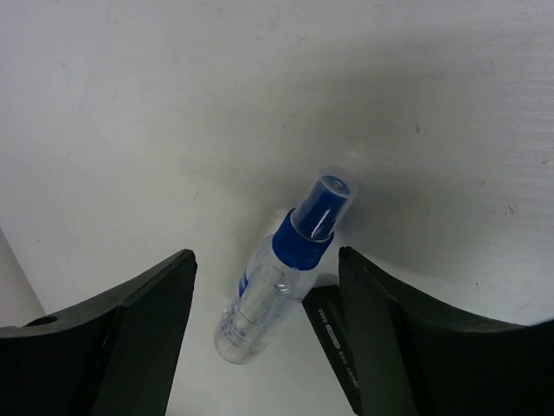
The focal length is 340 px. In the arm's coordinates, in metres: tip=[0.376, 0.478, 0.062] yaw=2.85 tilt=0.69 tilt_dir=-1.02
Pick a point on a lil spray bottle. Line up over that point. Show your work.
Lil spray bottle: at (281, 277)
Where the gripper would land: (266, 254)
Offset right in the picture ≈ 0.008 m
Offset up in the picture ≈ -0.008 m
Picture right, in the arm's axes = (cos(yaw), sin(yaw)) = (cos(2.85), sin(2.85)) = (-0.958, 0.287)
Picture up, in the arm's axes = (-sin(yaw), cos(yaw)) = (-0.287, -0.958)
Move = offset right × picture right + offset up × picture up = 0.008 × (-0.958, 0.287) + (-0.008) × (-0.287, -0.958) = (-0.005, 0.010) m
Target = tip + move = (0.376, 0.478) + (-0.005, 0.010) = (0.371, 0.488) m
Distance to move = √((-0.005)² + 0.010²) = 0.011 m
Lined up to begin with (within 0.02 m)? 0.011 < 0.02, so yes
